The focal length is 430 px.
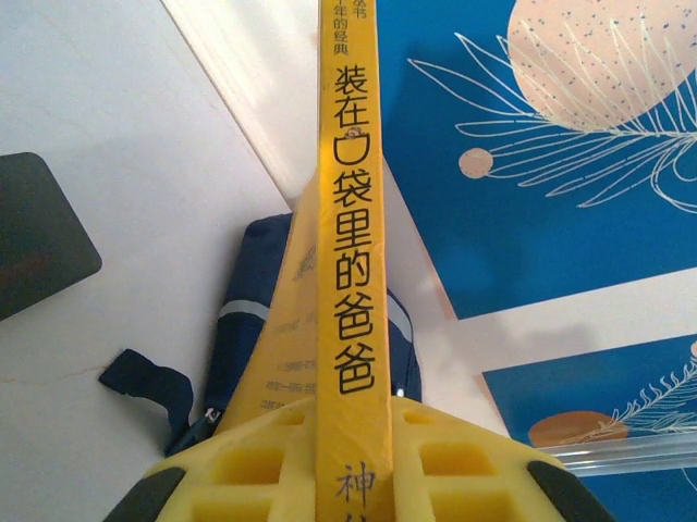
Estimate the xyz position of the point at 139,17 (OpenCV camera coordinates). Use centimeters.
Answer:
(-17.4, -20.1, 35.2)

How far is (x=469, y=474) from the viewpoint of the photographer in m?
0.071

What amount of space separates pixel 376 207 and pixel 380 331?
2.1 cm

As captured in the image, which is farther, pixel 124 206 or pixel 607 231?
pixel 607 231

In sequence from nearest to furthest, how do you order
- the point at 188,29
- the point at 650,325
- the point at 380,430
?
the point at 380,430
the point at 188,29
the point at 650,325

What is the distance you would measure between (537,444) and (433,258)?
47.3 cm

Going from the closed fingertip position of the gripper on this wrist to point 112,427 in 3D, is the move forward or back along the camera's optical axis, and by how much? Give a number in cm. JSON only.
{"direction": "forward", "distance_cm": 14.0}

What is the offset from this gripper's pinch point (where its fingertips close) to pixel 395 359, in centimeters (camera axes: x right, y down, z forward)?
(5.5, 8.4, 42.0)

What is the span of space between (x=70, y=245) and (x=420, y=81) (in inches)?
12.91

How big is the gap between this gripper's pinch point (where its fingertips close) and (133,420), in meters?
0.207

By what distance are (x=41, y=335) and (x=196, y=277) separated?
0.122 metres

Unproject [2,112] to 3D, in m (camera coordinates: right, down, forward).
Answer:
(-0.187, -0.080, 0.229)

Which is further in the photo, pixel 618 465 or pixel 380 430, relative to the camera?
pixel 618 465

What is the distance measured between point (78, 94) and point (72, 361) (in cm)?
17.3

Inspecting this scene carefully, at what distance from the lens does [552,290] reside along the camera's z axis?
550mm

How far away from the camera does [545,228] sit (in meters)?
0.493

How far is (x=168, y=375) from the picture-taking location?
260mm

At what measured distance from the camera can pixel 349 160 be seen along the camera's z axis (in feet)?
0.245

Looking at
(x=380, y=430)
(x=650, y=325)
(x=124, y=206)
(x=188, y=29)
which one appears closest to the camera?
(x=380, y=430)

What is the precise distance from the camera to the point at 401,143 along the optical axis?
1.470ft

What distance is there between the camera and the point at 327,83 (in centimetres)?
8.0

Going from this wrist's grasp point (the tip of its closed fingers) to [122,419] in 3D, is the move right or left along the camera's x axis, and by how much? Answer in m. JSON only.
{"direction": "left", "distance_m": 0.130}

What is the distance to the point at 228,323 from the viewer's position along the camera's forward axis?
31.6cm

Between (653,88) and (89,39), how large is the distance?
47.0cm

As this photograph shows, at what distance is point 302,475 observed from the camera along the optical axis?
6.1cm

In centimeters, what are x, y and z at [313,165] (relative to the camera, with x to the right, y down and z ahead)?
(-4.0, -10.5, 47.4)

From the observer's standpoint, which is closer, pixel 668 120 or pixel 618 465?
pixel 668 120
